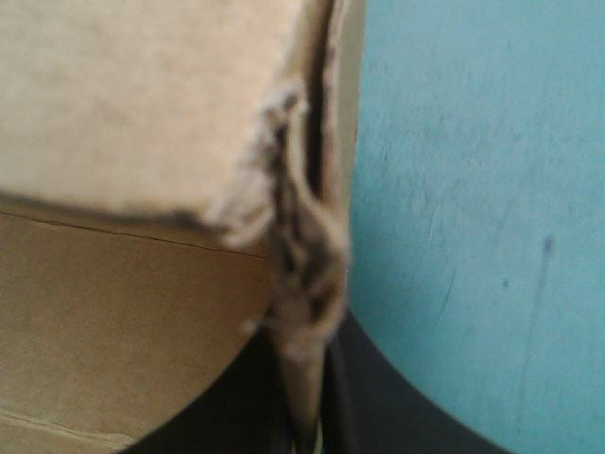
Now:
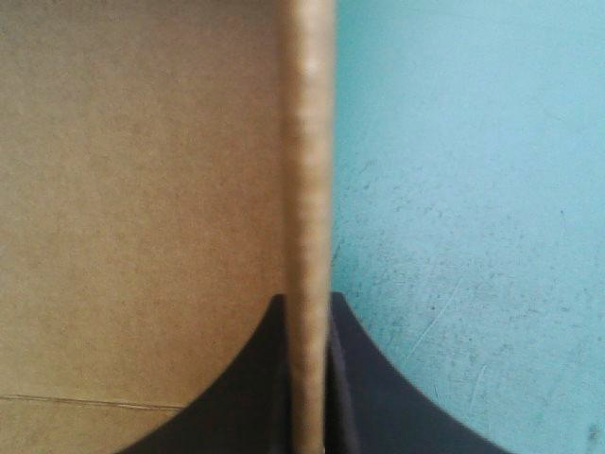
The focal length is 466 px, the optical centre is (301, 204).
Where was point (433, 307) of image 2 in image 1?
[386, 157]
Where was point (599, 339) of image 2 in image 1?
[550, 158]
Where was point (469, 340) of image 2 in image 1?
[424, 181]
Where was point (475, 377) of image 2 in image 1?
[431, 214]
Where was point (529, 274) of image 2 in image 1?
[479, 108]
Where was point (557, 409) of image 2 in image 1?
[511, 229]
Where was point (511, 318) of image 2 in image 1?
[463, 153]
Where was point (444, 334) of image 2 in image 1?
[400, 180]
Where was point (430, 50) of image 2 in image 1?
out of view
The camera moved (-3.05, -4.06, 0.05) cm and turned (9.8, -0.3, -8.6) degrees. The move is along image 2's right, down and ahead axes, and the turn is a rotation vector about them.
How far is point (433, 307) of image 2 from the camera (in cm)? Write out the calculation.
Match in image 1: (386, 157)
Lens distortion: small
Corrected for the turn = (386, 157) rotated by (-9.8, 0.3, 8.6) degrees = (389, 250)
Disparity in y = 250 - 307 = -57 px
Pixels from centre = 250 - 204 = 46 px
Depth = (focal length * move down - pixels from centre * move ahead) / disparity = (466 * (-4.06) - 46 * 0.05) / (-57) = (-1891.96 - 2.3) / (-57) = -1894.26 / (-57) = 33.2 cm
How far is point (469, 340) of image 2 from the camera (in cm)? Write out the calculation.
Match in image 1: (424, 181)
Lens distortion: small
Corrected for the turn = (424, 181) rotated by (-9.8, 0.3, 8.6) degrees = (424, 280)
Disparity in y = 280 - 340 = -60 px
Pixels from centre = 280 - 204 = 76 px
Depth = (focal length * move down - pixels from centre * move ahead) / disparity = (466 * (-4.06) - 76 * 0.05) / (-60) = (-1891.96 - 3.8) / (-60) = -1895.76 / (-60) = 31.6 cm
